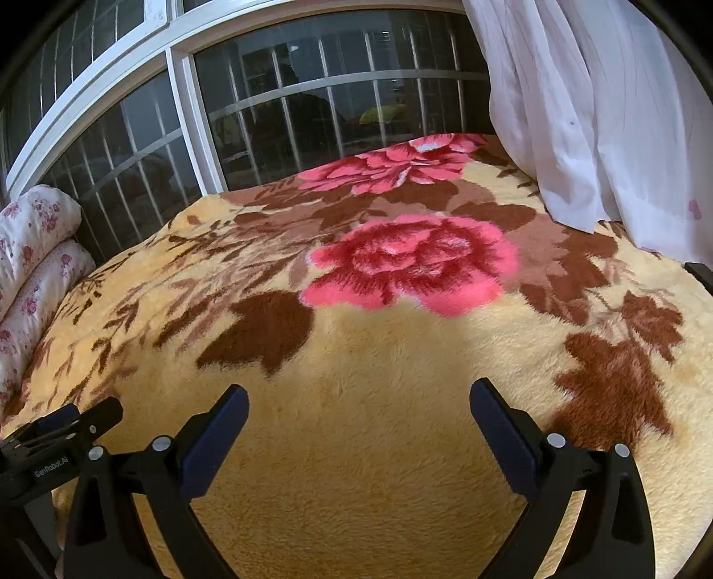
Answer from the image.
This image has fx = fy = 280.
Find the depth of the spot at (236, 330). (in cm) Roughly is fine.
22

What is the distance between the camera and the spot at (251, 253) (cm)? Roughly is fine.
31

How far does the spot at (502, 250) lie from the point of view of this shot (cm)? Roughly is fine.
24

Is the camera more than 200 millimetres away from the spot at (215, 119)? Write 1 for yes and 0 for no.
1

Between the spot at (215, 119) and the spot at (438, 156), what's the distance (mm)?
538

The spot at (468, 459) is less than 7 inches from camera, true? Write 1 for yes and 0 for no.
1

